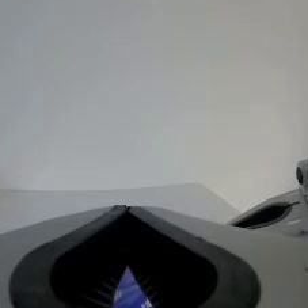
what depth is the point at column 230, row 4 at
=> 50.1 centimetres from the camera.
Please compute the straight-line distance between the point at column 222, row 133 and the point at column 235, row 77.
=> About 18.4 centimetres, straight-line.
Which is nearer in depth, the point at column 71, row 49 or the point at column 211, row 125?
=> The point at column 71, row 49.
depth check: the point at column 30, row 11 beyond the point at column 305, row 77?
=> no
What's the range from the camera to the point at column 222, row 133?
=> 67.1 centimetres.
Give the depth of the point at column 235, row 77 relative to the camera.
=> Close to 61.1 centimetres.
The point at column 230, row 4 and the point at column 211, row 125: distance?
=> roughly 37.6 centimetres
